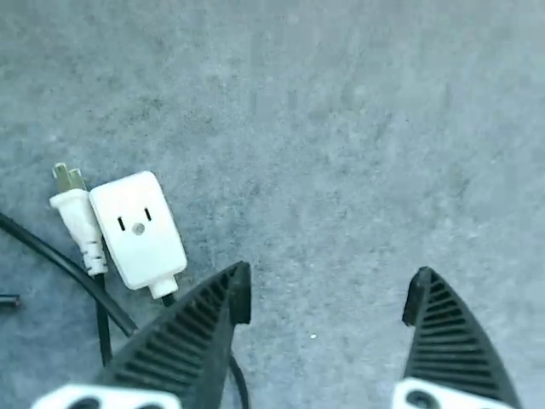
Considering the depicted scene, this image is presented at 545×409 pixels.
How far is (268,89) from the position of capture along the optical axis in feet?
0.722

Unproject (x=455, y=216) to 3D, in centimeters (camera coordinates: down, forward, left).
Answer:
(0.7, 23.3, -10.4)

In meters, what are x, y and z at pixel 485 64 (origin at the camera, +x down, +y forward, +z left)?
(-0.098, 0.267, -0.141)

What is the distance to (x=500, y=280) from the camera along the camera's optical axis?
229 millimetres

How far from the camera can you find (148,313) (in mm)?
184

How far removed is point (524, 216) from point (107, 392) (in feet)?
0.836

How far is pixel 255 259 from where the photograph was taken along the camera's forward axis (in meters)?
0.196

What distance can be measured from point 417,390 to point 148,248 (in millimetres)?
144

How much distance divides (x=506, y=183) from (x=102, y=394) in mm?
254

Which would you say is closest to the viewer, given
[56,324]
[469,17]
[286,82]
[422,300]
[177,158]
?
[422,300]

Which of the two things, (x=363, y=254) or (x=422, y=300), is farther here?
(x=363, y=254)

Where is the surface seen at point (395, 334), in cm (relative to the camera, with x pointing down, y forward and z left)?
(6.9, 20.5, -6.0)

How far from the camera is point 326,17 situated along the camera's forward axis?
24.8 cm

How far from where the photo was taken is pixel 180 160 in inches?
7.89

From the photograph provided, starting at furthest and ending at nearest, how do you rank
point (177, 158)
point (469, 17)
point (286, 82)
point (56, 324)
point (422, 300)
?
point (469, 17) > point (286, 82) > point (177, 158) > point (56, 324) > point (422, 300)

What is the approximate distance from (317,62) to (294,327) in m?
0.154

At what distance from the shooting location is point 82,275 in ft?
0.584

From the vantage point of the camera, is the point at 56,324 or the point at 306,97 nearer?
the point at 56,324

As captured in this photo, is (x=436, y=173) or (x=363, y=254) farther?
(x=436, y=173)

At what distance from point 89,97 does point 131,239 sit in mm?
80

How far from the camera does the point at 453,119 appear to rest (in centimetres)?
24.9

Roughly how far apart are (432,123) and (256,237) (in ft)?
0.438

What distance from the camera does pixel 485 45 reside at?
27.0 cm
